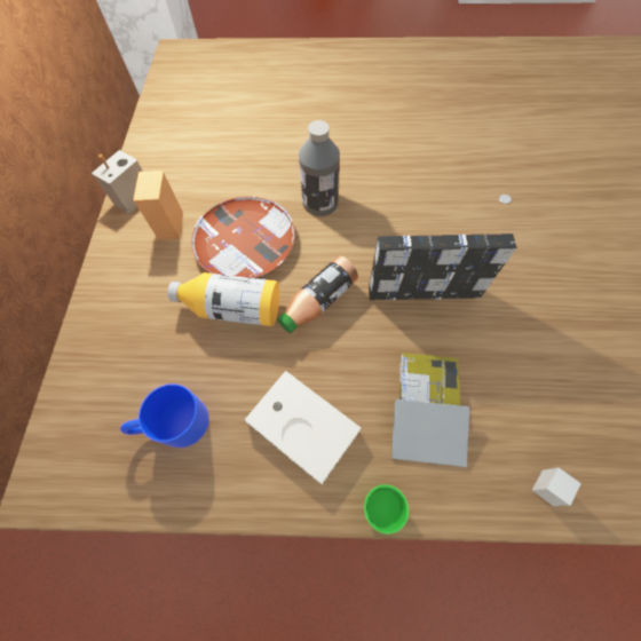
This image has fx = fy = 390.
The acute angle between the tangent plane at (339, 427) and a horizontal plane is 0 degrees.
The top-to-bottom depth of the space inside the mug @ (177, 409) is 6 cm.
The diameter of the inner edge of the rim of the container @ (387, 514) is 5 cm.
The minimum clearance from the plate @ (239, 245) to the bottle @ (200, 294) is 1 cm.
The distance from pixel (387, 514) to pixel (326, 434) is 12 cm.
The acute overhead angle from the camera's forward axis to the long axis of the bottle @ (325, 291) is 46 degrees.
